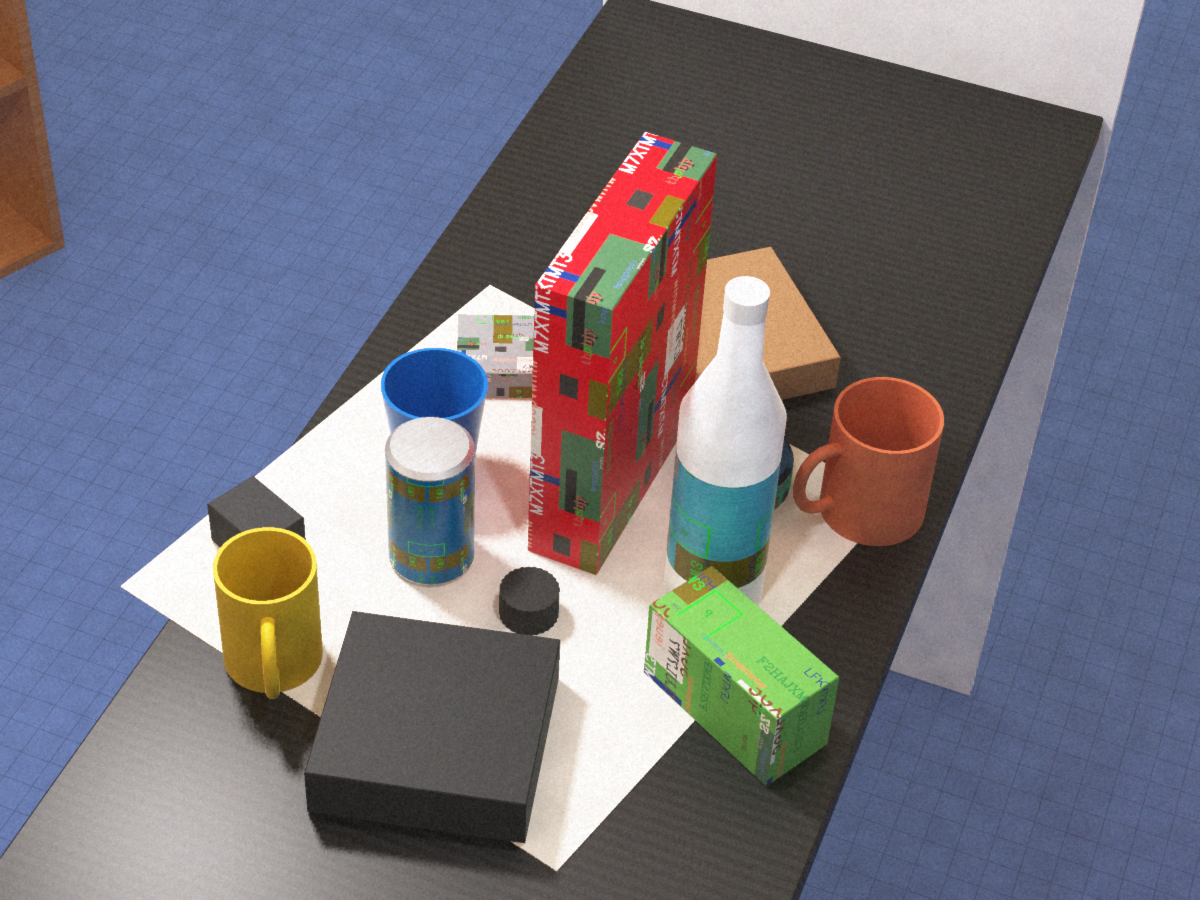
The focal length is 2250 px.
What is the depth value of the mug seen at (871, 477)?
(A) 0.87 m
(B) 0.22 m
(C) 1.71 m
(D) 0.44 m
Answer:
C
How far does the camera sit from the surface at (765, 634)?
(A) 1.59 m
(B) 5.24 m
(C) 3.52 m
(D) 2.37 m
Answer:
A
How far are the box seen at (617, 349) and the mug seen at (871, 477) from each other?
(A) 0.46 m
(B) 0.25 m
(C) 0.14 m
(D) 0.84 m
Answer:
B
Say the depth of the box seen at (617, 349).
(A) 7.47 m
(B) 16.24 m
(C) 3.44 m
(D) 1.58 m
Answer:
D
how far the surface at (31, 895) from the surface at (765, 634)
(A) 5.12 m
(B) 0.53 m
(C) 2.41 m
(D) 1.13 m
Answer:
B
